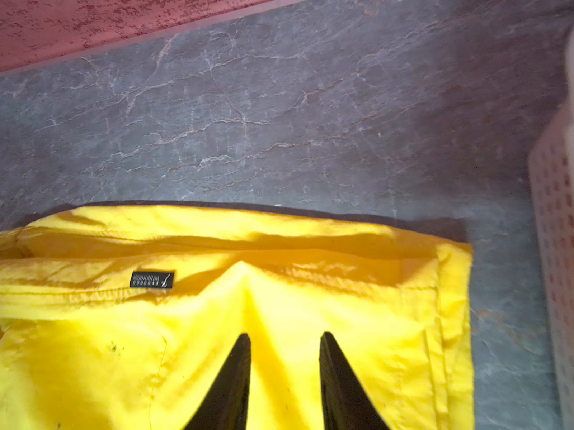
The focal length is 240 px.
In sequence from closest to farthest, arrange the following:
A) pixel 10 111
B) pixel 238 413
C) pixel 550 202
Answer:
pixel 238 413 < pixel 550 202 < pixel 10 111

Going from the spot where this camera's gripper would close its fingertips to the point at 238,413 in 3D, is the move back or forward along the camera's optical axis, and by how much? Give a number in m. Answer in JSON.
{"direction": "back", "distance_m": 0.022}

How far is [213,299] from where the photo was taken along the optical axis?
209 millimetres

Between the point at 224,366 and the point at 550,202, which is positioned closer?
the point at 224,366

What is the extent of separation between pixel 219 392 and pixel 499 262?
221 mm

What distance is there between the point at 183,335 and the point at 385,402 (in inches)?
6.79

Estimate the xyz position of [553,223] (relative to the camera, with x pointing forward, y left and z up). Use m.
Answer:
(0.155, -0.167, -0.005)

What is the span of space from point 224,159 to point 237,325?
157mm

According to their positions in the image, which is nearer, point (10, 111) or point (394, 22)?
point (394, 22)

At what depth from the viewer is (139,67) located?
0.311 meters

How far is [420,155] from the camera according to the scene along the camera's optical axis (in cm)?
21.2

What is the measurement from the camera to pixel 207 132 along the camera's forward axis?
0.887 ft

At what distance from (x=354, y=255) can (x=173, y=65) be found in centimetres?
30.2

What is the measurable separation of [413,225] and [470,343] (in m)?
0.090

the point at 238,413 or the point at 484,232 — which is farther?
the point at 484,232

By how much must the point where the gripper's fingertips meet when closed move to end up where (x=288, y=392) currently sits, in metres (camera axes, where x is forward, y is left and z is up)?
(0.104, -0.004, -0.087)

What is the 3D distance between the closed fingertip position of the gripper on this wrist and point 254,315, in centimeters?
11.9

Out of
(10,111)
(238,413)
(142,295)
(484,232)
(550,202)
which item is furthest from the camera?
(10,111)

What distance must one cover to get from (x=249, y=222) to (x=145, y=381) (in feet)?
0.547

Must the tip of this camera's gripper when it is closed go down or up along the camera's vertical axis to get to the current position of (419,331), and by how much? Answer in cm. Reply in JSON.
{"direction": "down", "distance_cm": 3.1}

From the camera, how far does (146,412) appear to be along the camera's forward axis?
21.6cm

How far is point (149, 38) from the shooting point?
313mm

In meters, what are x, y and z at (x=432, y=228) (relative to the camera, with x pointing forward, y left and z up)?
(0.204, -0.121, -0.010)

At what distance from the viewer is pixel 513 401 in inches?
7.03

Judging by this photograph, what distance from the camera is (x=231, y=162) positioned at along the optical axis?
25.8 cm

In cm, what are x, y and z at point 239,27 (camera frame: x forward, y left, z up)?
(27.8, 5.6, 20.7)

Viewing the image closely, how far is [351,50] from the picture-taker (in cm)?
24.0
